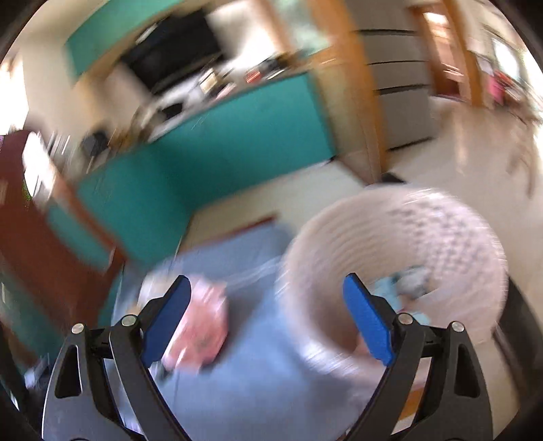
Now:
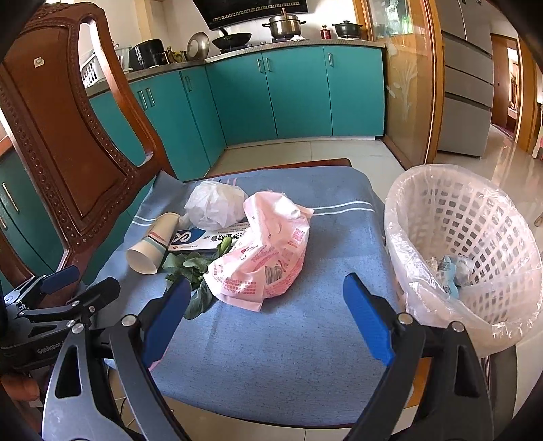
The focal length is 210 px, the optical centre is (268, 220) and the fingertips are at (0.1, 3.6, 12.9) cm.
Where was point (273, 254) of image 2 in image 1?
[196, 330]
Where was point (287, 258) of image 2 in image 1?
[210, 331]
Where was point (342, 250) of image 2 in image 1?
[259, 312]
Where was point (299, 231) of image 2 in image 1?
[214, 308]
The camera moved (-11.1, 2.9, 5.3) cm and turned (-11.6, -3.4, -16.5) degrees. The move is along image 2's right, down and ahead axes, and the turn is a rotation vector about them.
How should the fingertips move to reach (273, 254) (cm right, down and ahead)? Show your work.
Match in image 1: (196, 330)
Lens distortion: too large to triangulate
Depth by eye ≈ 20.1 cm
Right of the camera = (x - centre x) * depth / focal length = (273 - 268) * 20.1 / 210 = 0.5 cm
Down from the camera = (y - centre y) * depth / focal length = (254 - 220) * 20.1 / 210 = 3.3 cm
From the fingertips = (right, down, depth) - fingertips = (0.5, 3.3, 20.1) - (0.1, 3.6, 12.9) = (0.4, -0.3, 7.2) cm
Would the fingertips close on that exact spot? no
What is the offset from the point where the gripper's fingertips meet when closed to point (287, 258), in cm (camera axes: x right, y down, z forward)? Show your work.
Match in image 1: (210, 331)
Lens distortion: too large to triangulate
Depth by eye ≈ 21.1 cm
Right of the camera = (x - centre x) * depth / focal length = (287 - 268) * 21.1 / 210 = 1.9 cm
Down from the camera = (y - centre y) * depth / focal length = (258 - 220) * 21.1 / 210 = 3.8 cm
From the fingertips = (right, down, depth) - fingertips = (1.9, 3.8, 21.1) - (0.1, 3.6, 12.9) = (1.8, 0.2, 8.2) cm
Would the fingertips close on that exact spot? no
